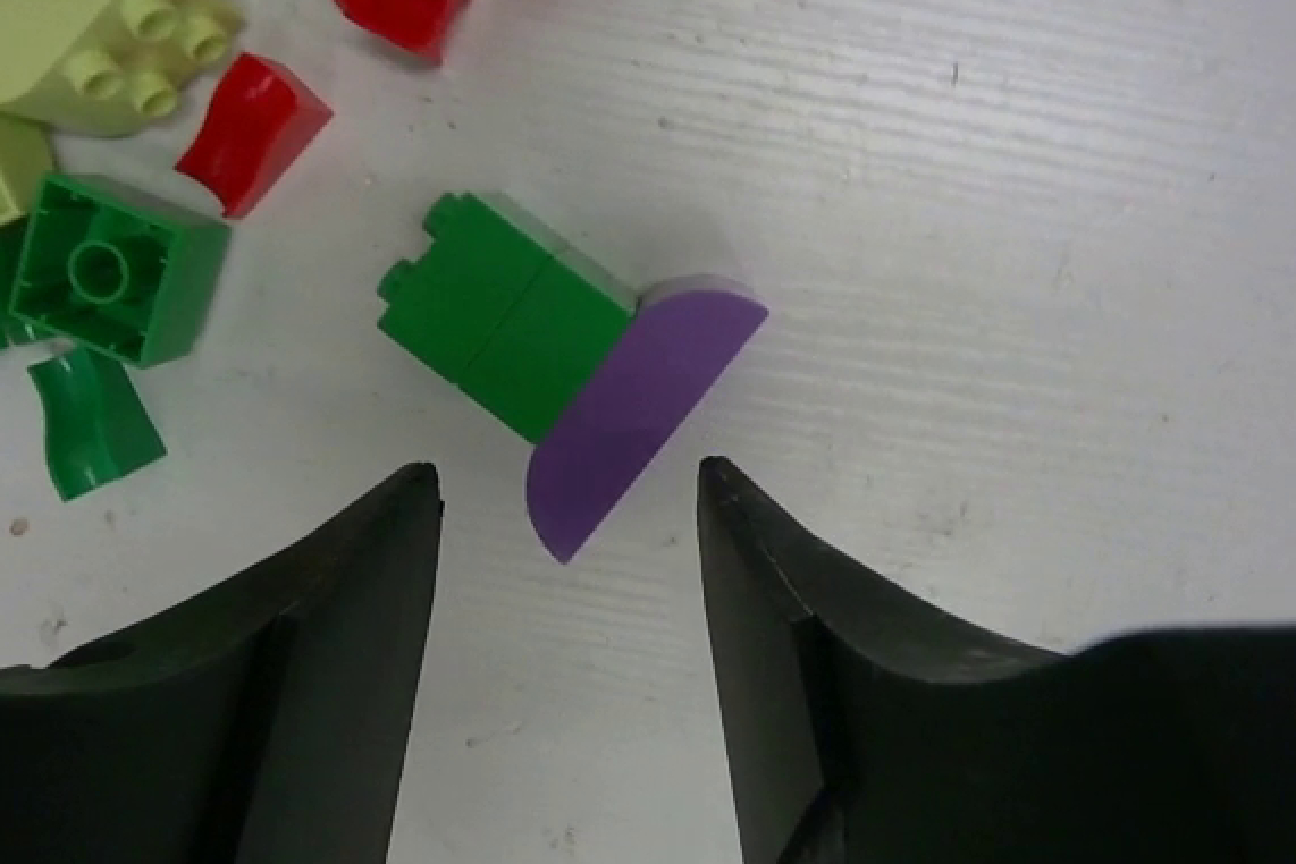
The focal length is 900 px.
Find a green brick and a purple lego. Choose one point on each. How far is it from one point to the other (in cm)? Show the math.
Green brick: at (573, 316), depth ≈ 16.6 cm
Purple lego: at (693, 327), depth ≈ 16.4 cm
Offset across the image ≈ 2.2 cm
Depth offset = 16.6 − 16.4 = 0.2 cm
Distance = √(offset across the image² + depth offset²) = √(2.2² + 0.2²) = 2.2 cm
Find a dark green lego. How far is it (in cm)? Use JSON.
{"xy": [119, 266], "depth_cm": 19.1}
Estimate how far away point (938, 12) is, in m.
0.180
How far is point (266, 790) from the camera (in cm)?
7.3
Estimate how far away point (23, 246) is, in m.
0.191
